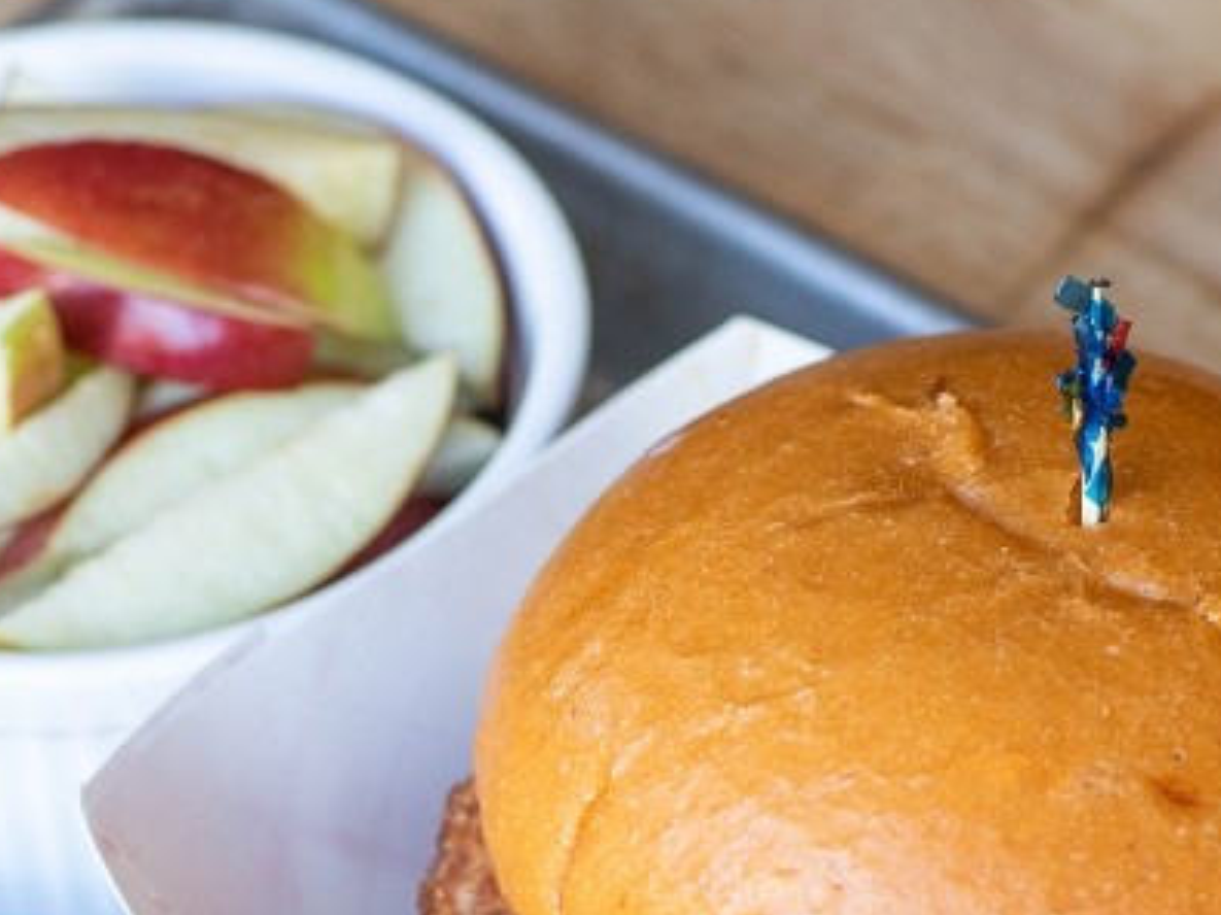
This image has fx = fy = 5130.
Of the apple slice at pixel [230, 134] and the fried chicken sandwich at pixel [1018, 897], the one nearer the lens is the fried chicken sandwich.
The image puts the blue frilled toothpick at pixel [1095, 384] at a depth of 48.9 cm.
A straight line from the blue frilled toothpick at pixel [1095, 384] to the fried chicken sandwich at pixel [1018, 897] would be 5.3 cm long.
